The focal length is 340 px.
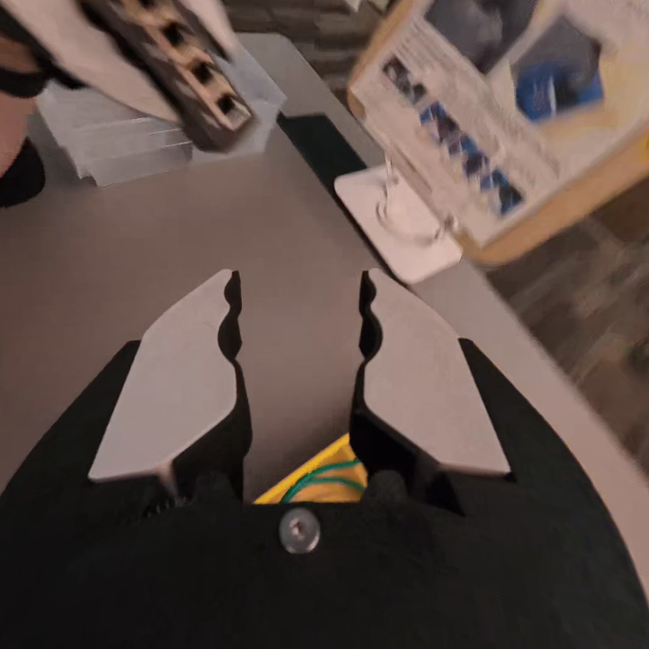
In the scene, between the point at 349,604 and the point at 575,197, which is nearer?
the point at 349,604

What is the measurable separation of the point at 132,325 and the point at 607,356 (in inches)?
85.12

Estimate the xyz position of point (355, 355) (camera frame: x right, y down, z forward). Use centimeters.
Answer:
(3.8, 3.7, 46.2)

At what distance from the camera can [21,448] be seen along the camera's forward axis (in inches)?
11.77

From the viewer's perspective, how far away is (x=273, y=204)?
51.5cm

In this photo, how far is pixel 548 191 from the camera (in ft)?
1.21

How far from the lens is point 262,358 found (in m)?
0.41

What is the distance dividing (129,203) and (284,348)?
0.29m

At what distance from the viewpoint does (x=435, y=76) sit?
1.305 ft

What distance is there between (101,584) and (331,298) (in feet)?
1.46

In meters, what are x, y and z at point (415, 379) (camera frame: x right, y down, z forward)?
(0.021, 0.012, 0.084)

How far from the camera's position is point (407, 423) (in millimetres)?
74

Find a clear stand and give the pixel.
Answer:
(404,220)

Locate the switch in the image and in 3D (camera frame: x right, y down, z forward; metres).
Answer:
(179, 53), at (-0.067, -0.124, 0.140)

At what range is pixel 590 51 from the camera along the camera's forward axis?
0.32m

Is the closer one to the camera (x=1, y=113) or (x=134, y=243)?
(x=1, y=113)

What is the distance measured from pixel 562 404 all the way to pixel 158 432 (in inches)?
25.01

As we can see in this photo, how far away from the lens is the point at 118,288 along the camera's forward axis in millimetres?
382

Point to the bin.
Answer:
(312, 480)
